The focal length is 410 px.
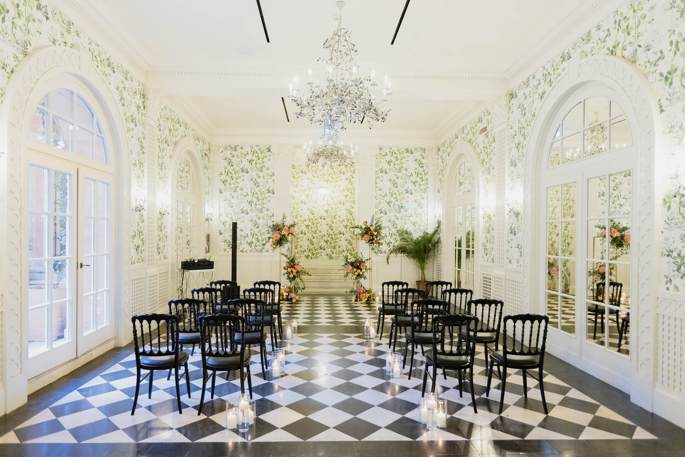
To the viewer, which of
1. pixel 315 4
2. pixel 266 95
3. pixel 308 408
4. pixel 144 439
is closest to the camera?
pixel 144 439

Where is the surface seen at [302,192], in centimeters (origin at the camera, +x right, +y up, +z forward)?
(-126, 116, 1313)

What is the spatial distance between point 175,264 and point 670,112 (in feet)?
25.4

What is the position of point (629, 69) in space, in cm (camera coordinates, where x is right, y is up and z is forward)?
(276, 153, 398)

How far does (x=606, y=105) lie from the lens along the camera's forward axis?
450 cm

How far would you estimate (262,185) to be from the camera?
35.2 feet

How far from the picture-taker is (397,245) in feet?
35.2

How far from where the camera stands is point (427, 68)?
21.3 feet

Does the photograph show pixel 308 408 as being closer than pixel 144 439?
No

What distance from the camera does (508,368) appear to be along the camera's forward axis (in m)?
4.79

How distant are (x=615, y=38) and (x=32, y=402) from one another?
672cm

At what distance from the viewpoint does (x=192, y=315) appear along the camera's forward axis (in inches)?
285

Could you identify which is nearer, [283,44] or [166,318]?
[166,318]

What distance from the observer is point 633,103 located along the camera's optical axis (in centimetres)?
398

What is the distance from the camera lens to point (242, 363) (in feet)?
12.4

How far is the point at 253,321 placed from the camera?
18.1 ft

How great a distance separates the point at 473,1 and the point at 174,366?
16.1 ft

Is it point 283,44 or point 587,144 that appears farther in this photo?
point 283,44

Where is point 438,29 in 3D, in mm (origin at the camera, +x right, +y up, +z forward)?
(1229, 2548, 5293)

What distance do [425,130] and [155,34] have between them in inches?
265

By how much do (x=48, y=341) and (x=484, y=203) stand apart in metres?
6.68

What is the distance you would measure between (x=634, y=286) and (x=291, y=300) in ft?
23.2

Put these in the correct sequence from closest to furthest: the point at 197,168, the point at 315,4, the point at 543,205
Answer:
the point at 315,4
the point at 543,205
the point at 197,168
